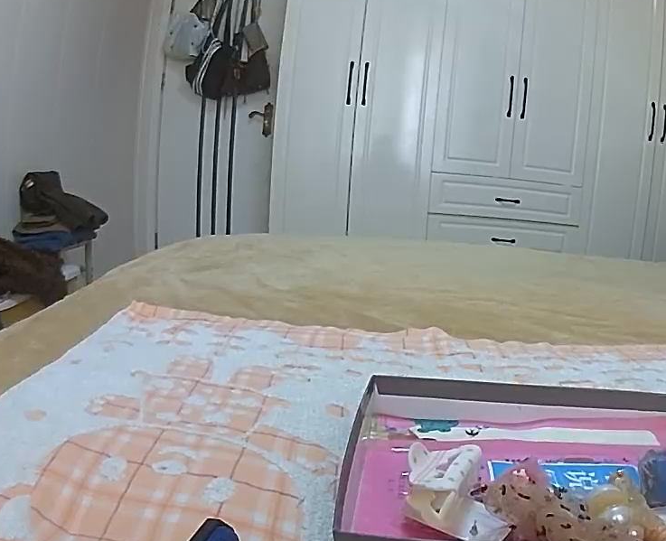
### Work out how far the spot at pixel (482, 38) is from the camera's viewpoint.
2614 mm

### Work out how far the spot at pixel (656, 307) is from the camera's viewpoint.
1011 mm

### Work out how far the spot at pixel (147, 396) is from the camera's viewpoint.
498 mm

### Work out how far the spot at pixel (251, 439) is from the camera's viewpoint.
427 mm

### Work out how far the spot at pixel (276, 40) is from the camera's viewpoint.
3147 mm

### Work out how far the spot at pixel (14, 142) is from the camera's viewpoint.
2096 mm

